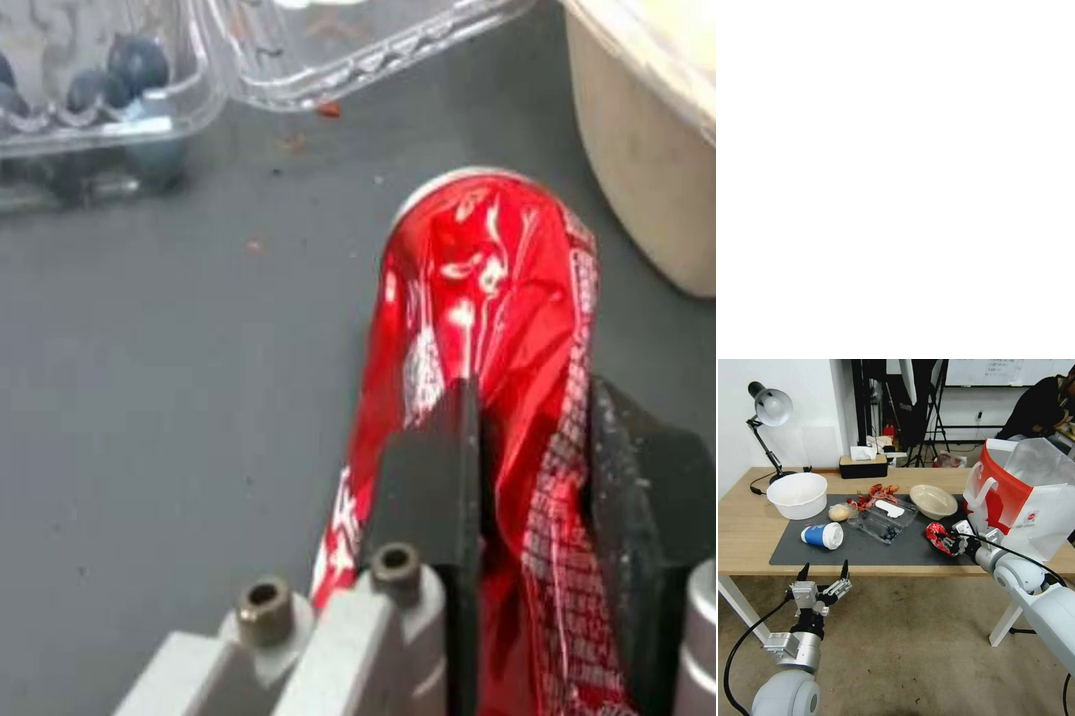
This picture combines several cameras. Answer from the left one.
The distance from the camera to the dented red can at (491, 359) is twelve centimetres.
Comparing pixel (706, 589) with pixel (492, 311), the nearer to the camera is pixel (706, 589).
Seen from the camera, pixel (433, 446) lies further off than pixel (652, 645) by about two centimetres.
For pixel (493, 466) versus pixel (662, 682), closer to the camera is pixel (662, 682).
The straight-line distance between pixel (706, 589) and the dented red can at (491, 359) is six centimetres.
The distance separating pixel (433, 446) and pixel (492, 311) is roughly three centimetres.
